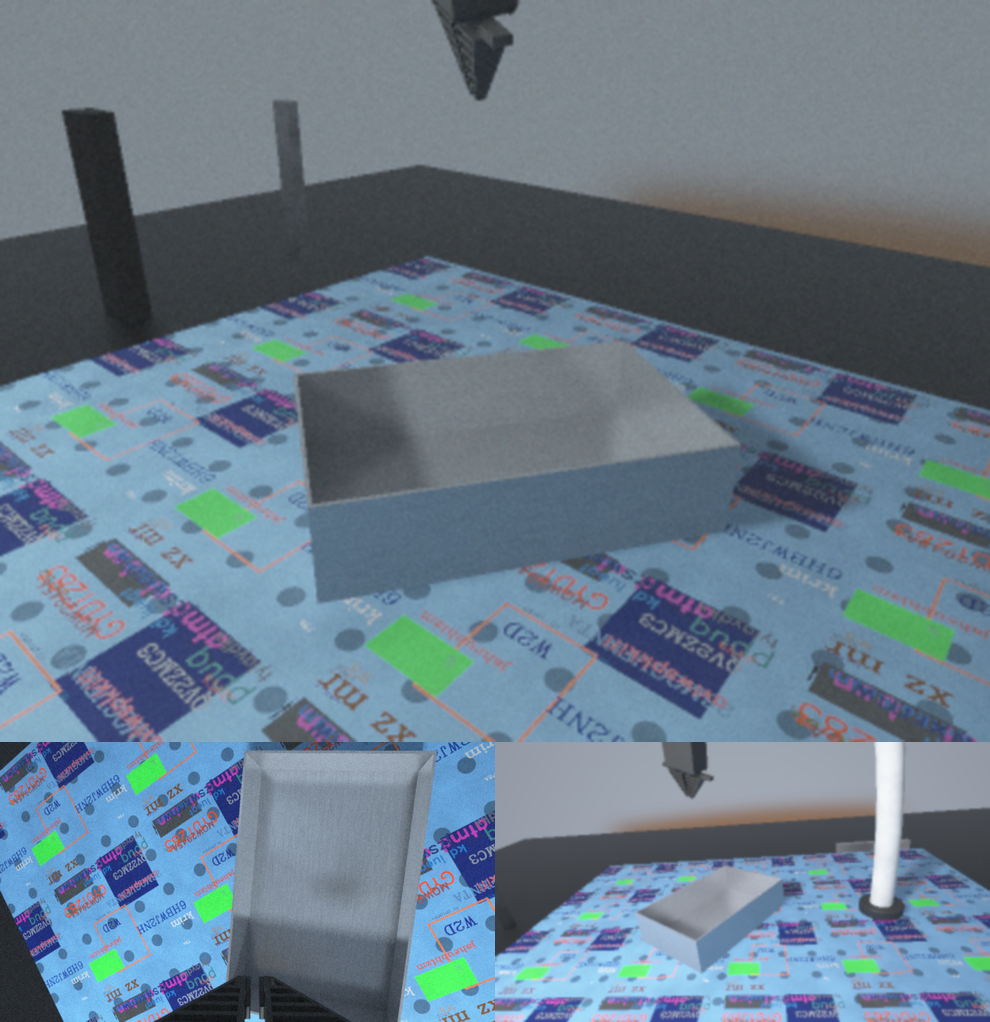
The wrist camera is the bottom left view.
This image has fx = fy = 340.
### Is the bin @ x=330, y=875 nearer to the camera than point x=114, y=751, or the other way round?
The bin @ x=330, y=875.

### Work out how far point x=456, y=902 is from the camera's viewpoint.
35.9 cm or so.

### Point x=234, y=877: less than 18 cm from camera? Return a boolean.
False

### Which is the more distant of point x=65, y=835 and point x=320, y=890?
Looks like point x=65, y=835.

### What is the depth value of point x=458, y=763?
34.9 cm.

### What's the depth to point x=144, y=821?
It's about 45.6 cm away.

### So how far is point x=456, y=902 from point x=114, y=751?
~46.3 cm

